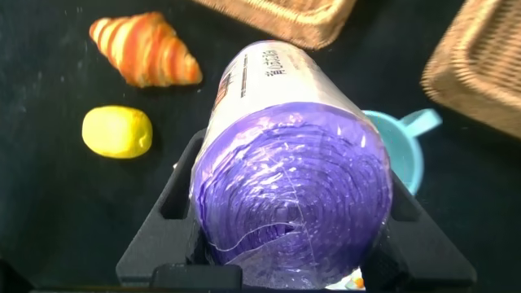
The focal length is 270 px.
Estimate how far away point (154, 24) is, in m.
0.29
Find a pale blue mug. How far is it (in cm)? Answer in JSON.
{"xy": [400, 131], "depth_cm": 17.9}
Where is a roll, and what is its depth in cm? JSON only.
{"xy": [291, 190], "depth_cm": 7.5}
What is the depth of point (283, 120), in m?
0.07
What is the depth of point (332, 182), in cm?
7.5
